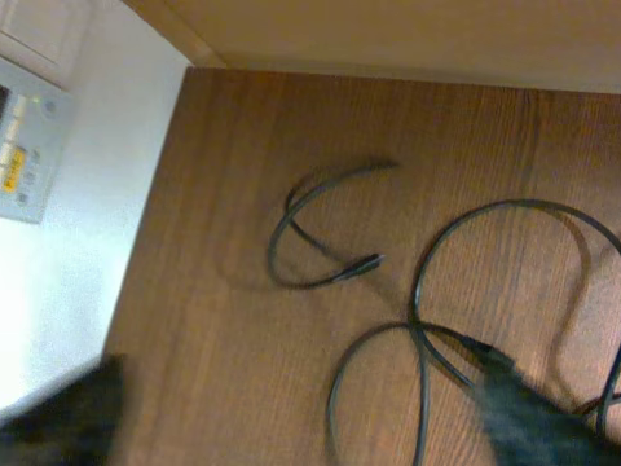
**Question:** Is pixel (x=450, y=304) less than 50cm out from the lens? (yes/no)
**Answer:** Yes.

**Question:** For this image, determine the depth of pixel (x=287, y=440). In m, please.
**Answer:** Approximately 0.409m.

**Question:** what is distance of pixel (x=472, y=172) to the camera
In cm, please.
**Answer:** Approximately 39.6cm.

